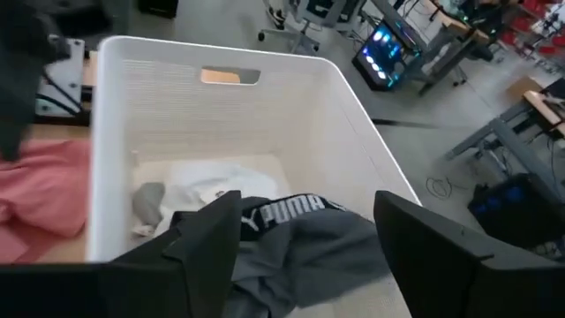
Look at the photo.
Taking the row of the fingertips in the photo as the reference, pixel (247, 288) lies below it.
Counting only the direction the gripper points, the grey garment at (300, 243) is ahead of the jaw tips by 157 millimetres.
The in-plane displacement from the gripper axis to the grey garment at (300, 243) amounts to 10 millimetres to the right and 136 millimetres down.
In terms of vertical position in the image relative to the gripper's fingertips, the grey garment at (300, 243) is further down.
